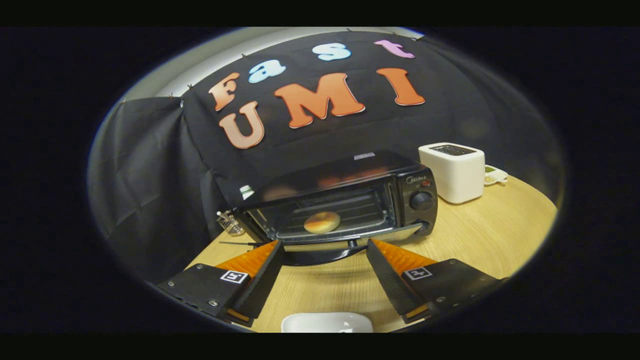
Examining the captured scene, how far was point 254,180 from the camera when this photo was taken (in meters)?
0.682

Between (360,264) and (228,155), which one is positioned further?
(228,155)

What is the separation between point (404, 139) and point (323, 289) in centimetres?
80.2

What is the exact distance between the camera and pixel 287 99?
47.8 cm

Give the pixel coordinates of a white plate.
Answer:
(328, 323)

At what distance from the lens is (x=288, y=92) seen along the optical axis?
458 mm

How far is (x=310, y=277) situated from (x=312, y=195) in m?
0.226

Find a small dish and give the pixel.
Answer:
(494, 175)

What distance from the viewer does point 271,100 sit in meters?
0.474

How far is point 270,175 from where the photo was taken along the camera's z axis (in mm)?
670

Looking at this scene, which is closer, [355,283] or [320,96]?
[355,283]

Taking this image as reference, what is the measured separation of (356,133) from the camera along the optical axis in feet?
1.783

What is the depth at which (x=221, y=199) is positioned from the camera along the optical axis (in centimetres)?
61.5

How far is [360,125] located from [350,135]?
0.082 metres

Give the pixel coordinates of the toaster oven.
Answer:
[339, 200]

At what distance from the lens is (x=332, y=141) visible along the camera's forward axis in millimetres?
575

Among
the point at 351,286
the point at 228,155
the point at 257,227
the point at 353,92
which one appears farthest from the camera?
the point at 228,155

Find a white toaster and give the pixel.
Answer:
(452, 172)

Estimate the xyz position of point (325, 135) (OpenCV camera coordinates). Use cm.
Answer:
(2.6, -28.6, 56.6)

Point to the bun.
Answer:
(321, 222)

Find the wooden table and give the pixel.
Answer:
(480, 235)

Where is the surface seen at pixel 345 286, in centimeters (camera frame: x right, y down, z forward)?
(6.0, 23.6, 21.1)

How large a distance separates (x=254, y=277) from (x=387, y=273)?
0.389 feet
